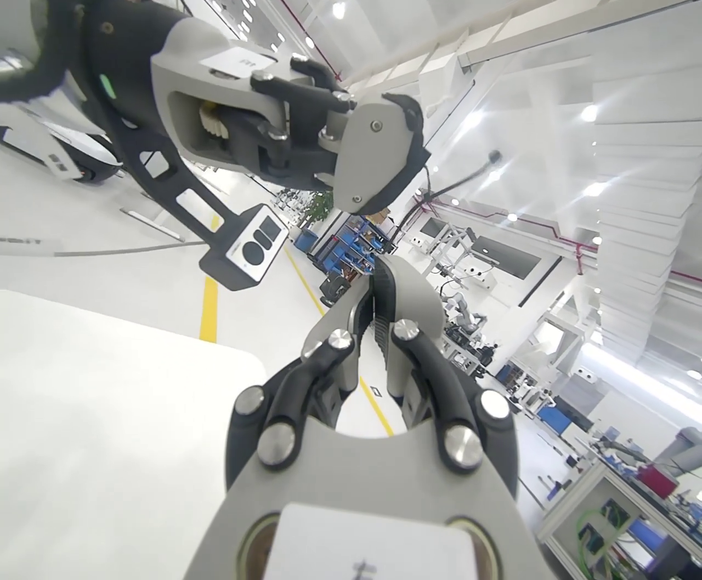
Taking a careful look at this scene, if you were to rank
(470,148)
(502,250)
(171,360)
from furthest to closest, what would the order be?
(502,250) → (470,148) → (171,360)

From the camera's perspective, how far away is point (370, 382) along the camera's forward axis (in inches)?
100.78

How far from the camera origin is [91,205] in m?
1.845

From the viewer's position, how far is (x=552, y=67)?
18.366 feet

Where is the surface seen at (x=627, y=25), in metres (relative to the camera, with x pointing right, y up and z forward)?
(4.428, 4.260, 4.182)

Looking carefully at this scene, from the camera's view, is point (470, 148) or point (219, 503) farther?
point (470, 148)

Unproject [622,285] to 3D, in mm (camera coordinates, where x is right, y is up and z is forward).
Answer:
(9702, -566, 9495)

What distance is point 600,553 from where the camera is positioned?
1847 mm

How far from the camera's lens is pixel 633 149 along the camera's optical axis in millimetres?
5871

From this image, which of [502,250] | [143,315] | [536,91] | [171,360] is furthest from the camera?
[502,250]

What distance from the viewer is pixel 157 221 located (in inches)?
86.62

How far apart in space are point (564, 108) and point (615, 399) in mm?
10357

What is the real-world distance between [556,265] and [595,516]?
1137.0cm

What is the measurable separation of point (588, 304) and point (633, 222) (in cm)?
433.2

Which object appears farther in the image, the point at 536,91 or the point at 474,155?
the point at 474,155

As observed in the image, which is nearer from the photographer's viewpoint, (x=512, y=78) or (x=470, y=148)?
(x=512, y=78)

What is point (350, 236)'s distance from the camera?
5.557m

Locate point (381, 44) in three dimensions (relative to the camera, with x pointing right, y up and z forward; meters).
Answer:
(0.322, 7.361, 7.941)

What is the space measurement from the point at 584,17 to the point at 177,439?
20.832 ft

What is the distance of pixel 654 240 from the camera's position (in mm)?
7490

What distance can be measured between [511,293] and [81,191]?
43.204ft

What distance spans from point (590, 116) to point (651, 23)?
2074mm

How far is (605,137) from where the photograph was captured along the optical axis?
239.43 inches
